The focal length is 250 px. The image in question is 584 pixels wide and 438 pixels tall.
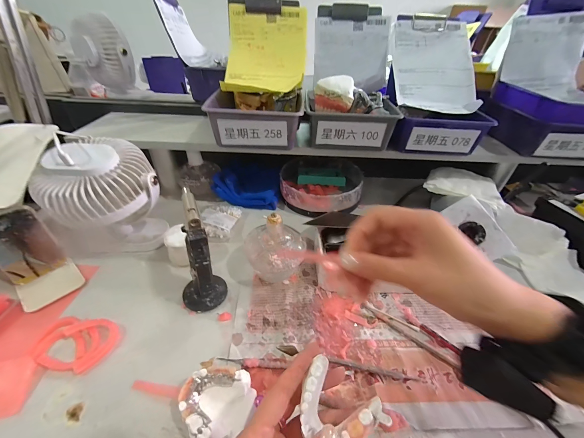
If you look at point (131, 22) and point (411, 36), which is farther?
point (131, 22)

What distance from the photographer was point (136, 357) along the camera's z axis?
0.955 feet

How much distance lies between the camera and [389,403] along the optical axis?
0.876 ft

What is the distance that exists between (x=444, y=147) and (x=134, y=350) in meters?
0.563

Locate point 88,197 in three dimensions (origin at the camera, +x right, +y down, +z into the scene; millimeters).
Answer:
(-266, -28, 321)

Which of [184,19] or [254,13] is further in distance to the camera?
[184,19]

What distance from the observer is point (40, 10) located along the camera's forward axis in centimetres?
64.4

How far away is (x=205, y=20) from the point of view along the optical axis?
36.33 inches

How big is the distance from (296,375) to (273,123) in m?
0.351

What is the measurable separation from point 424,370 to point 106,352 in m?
0.380

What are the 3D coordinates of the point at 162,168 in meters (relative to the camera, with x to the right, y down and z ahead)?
(-0.287, -0.111, 0.544)

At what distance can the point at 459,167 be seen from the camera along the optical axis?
55.4cm

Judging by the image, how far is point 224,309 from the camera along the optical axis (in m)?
0.342

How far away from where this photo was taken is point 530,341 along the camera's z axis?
6.86 inches

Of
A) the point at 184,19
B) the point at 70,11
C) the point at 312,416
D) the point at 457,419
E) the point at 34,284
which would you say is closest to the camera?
the point at 312,416

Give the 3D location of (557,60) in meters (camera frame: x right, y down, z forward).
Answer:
(0.590, -0.352, 0.548)

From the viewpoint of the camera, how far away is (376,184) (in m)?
0.655

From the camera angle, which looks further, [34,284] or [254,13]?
[254,13]

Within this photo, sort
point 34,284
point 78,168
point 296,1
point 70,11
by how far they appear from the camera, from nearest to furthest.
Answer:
point 78,168, point 34,284, point 296,1, point 70,11

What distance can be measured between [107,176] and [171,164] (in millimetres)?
215

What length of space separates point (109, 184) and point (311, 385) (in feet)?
1.141

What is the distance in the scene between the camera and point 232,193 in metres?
0.519

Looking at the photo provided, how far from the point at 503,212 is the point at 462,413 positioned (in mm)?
348
